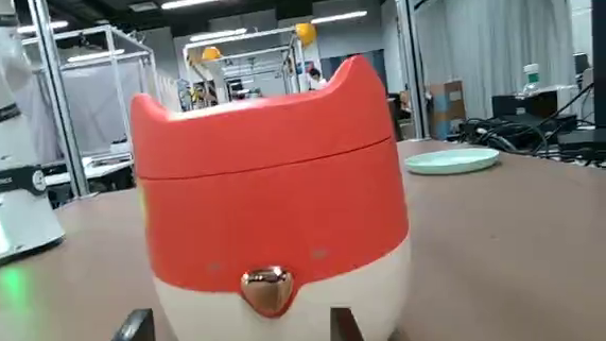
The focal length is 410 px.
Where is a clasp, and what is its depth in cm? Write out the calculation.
Pixel: (266, 290)
Opposite edges: (241, 291), (293, 291)
Size in pixels = 293 - 241 = 52 px
Physical size ≈ 2.6 cm
Distance from the camera = focal length · physical size / size in pixels = 410 · 2.6 / 52 = 20.5 cm
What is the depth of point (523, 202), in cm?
55.1
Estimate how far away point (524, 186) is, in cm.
62.7
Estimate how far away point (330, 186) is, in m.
0.207
